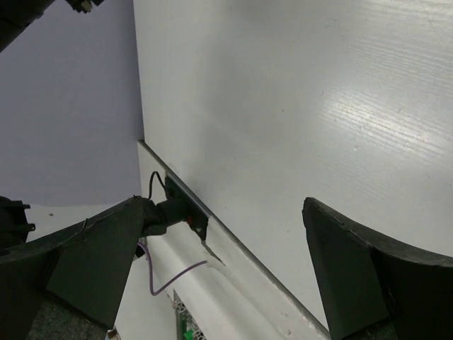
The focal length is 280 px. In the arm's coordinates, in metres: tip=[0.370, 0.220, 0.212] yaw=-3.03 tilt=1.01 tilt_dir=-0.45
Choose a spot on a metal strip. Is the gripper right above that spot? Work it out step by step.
Metal strip: at (233, 241)
Where the gripper would land: (397, 138)
Gap right in the picture: about -0.253 m
Gap up in the picture: about -0.275 m
Picture right, in the arm's axes = (cos(yaw), sin(yaw)) = (cos(-3.03), sin(-3.03)) = (-0.994, -0.111)
Picture up, in the arm's axes = (-sin(yaw), cos(yaw)) = (0.111, -0.994)
Move = gap right * picture right + gap up * picture up = -0.253 * (-0.994, -0.111) + (-0.275) * (0.111, -0.994) = (0.221, 0.301) m
New position = tip + move = (0.370, 0.220) + (0.221, 0.301) = (0.591, 0.521) m
Length of the move = sqrt(0.221^2 + 0.301^2) = 0.373 m
Lined up (within 0.02 m)? 0.373 >= 0.02, so no
